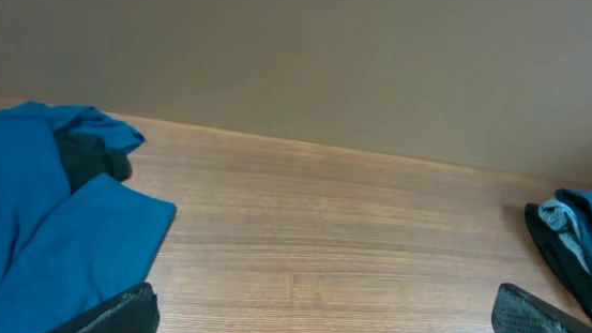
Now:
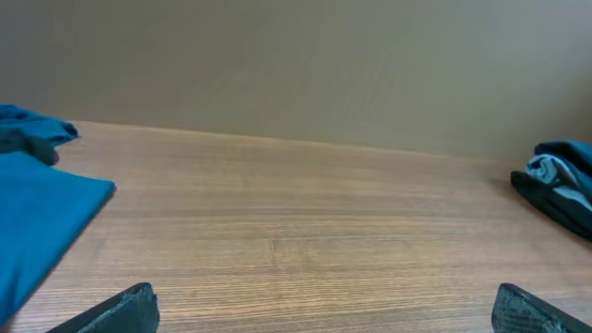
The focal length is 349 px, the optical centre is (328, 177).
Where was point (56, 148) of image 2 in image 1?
[128, 156]
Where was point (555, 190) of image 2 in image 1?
[559, 236]
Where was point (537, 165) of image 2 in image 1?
[551, 210]
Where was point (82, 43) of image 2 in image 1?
[147, 61]
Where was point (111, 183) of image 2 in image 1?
[173, 205]
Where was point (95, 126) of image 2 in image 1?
[158, 125]
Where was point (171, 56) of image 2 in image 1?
[224, 74]
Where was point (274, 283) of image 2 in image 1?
[289, 318]
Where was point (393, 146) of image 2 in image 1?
[421, 157]
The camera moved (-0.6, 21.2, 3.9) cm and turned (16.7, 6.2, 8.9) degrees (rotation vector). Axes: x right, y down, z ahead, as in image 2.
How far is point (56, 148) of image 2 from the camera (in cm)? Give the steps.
Same point in image 1: (128, 156)
Lens distortion: small
Without the rotation = (128, 156) rotated by (-16.7, -6.2, -8.9) degrees = (72, 300)
Disparity in y = 300 − 148 = 152 px
Pixels from centre = 300 − 177 = 123 px
Depth = (focal length × move down − pixels from centre × move ahead) / disparity = (349 × 21.2 − 123 × 3.9) / 152 = (7398.8 − 479.7) / 152 = 6919.1 / 152 = 45.5 cm
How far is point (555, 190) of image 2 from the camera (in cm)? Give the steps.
Same point in image 1: (559, 236)
Lens distortion: small
Without the rotation = (559, 236) rotated by (-16.7, -6.2, -8.9) degrees = (538, 305)
Disparity in y = 305 − 190 = 115 px
Pixels from centre = 305 − 177 = 128 px
Depth = (focal length × move down − pixels from centre × move ahead) / disparity = (349 × 21.2 − 128 × 3.9) / 115 = (7398.8 − 499.2) / 115 = 6899.6 / 115 = 60.0 cm
